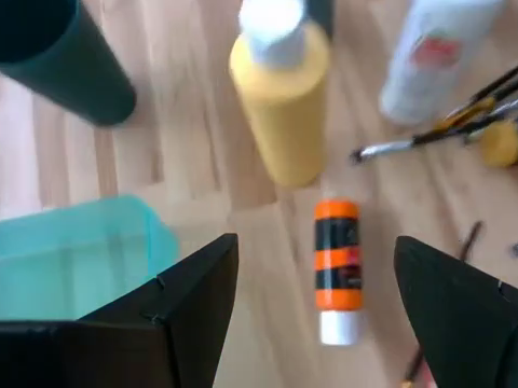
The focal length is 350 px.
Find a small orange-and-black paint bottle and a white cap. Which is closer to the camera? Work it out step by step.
Small orange-and-black paint bottle: pixel (337, 249), depth: about 24.1 cm
White cap: pixel (270, 17), depth: about 14.2 cm
Depths: 14.2 < 24.1
Closer to the camera: white cap
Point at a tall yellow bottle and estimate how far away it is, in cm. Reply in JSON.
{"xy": [280, 53], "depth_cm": 15.0}
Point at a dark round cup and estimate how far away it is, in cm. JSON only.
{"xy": [35, 38], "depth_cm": 27.5}
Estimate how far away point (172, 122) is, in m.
0.320
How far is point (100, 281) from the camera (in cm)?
28.1
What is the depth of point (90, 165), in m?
0.314
